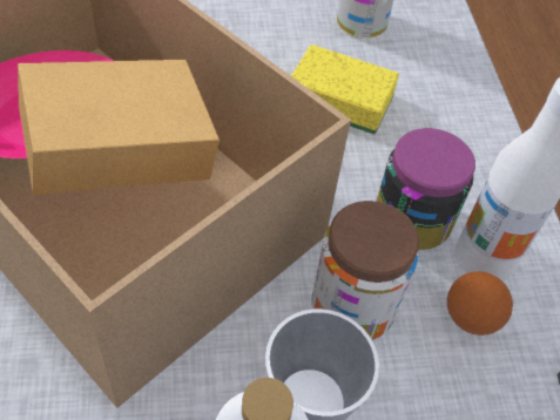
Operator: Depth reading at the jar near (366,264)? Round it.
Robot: 57 centimetres
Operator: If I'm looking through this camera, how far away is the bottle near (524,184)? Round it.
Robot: 60 centimetres
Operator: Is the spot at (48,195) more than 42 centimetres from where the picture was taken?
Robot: Yes
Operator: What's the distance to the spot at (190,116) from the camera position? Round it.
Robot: 60 centimetres
